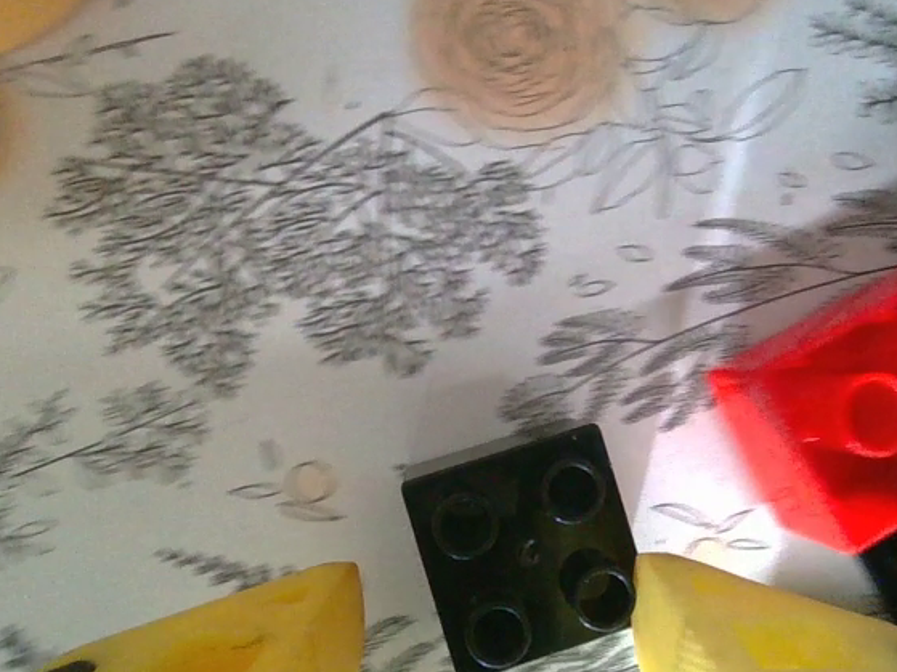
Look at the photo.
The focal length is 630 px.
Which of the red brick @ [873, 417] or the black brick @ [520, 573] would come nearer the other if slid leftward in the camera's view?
The red brick
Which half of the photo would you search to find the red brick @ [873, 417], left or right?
Right
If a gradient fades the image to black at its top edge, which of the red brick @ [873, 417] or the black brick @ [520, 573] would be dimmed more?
The red brick
